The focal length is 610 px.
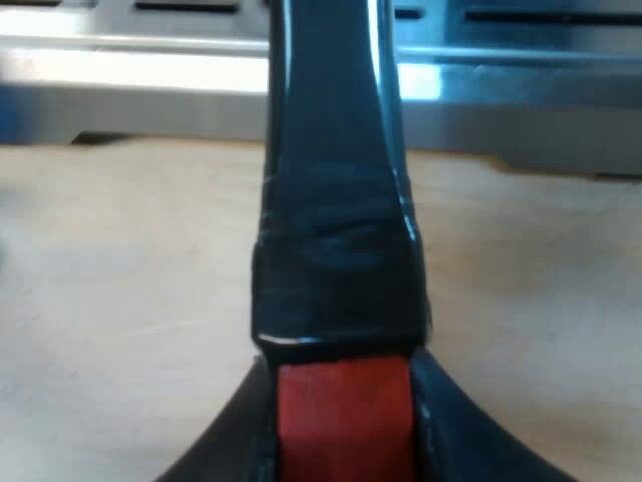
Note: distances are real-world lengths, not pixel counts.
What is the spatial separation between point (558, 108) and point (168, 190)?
155 millimetres

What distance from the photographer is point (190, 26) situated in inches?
8.33

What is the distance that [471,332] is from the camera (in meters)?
0.238

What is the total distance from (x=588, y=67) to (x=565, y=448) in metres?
0.134

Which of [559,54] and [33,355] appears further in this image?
[33,355]

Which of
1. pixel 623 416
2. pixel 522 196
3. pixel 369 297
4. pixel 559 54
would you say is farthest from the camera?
pixel 522 196

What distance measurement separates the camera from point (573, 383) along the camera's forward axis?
231mm

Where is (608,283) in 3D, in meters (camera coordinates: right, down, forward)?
(0.108, 0.012, 0.239)

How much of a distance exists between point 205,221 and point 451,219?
10.1cm

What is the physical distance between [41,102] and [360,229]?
171mm

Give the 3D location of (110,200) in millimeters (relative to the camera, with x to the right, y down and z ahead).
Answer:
(-92, -22, 258)

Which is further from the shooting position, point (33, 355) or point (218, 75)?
point (33, 355)

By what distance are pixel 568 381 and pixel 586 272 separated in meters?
0.043

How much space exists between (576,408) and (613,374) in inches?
0.76

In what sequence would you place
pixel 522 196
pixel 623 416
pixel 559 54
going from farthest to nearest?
pixel 522 196, pixel 623 416, pixel 559 54

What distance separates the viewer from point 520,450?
79 mm

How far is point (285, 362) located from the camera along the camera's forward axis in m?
0.087

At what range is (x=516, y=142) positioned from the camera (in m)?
0.213

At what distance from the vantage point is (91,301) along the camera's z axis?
0.249 metres

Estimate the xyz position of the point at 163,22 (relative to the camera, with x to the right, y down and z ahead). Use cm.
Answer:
(-5.7, -7.9, 21.2)

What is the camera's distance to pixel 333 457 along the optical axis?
8.4cm

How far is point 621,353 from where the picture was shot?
0.764 feet

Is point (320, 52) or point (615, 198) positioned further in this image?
point (615, 198)
